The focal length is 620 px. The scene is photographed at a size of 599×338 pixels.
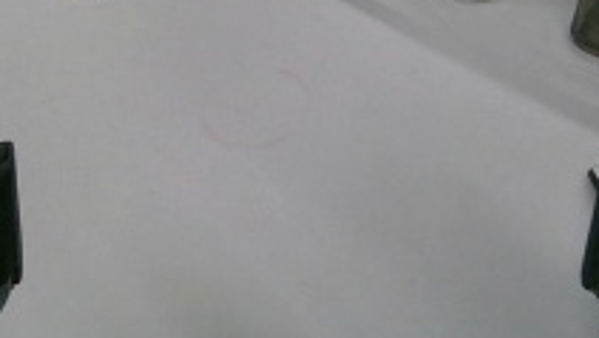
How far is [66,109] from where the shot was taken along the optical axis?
0.756 ft

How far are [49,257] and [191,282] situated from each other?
48mm

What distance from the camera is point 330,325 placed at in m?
0.168

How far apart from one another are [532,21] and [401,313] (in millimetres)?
127

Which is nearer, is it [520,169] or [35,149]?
[520,169]

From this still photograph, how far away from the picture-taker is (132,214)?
19.7 cm

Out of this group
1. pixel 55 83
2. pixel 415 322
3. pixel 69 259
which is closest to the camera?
pixel 415 322

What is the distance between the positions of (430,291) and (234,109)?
3.67 inches

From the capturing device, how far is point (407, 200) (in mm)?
190

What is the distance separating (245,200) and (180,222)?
2.2cm

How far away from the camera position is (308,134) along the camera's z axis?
210 millimetres

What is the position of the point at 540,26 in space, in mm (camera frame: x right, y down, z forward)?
(87, -52, 230)

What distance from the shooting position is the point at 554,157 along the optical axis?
19.4 cm

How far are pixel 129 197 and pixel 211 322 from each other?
54mm

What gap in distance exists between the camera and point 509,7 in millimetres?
239

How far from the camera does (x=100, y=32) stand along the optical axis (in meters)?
0.259

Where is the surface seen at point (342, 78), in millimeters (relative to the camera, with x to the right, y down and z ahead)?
(15, -33, 225)

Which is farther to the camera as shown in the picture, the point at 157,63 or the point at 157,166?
the point at 157,63

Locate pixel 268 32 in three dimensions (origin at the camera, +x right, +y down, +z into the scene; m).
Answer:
(-0.013, -0.055, 0.245)

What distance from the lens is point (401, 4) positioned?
24.7cm

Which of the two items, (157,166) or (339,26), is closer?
(157,166)

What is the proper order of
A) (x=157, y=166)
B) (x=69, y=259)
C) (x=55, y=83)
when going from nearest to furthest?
(x=69, y=259) < (x=157, y=166) < (x=55, y=83)
